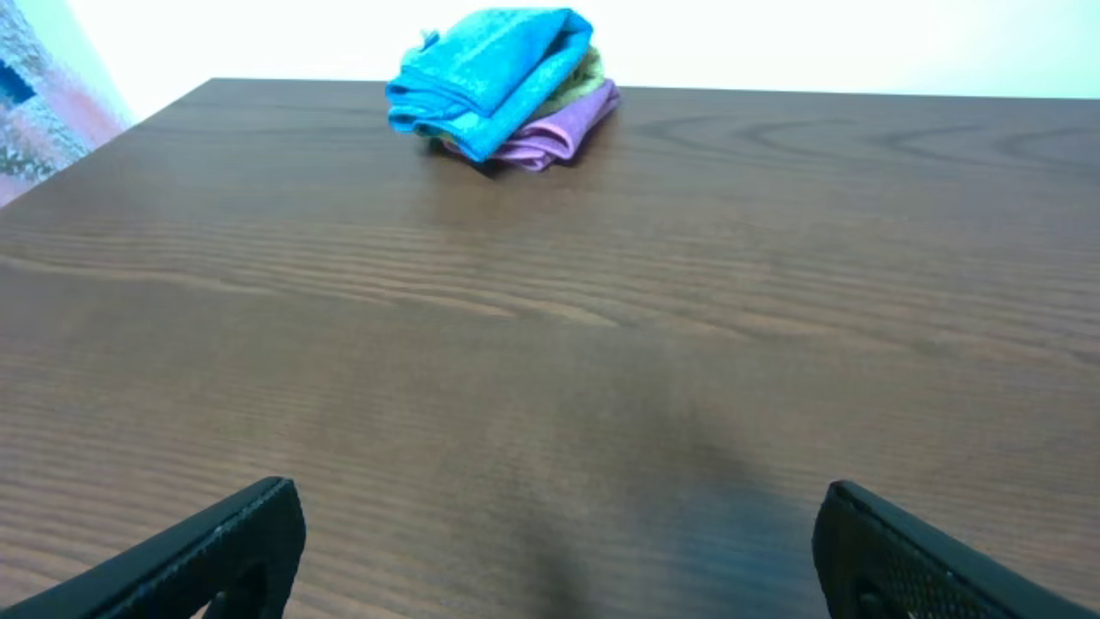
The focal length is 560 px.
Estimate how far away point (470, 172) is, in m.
0.465
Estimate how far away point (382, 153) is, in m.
0.496
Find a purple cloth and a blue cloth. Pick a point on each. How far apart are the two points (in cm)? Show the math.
Purple cloth: at (543, 143), depth: about 44.3 cm
Blue cloth: at (483, 74), depth: about 41.2 cm
Gap in the image plane: about 6.1 cm
Depth gap = 44.3 - 41.2 = 3.1 cm
Straight-line distance = sqrt(gap in the image plane^2 + depth gap^2) = sqrt(6.1^2 + 3.1^2) = 6.8 cm
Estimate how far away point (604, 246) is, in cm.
38.2
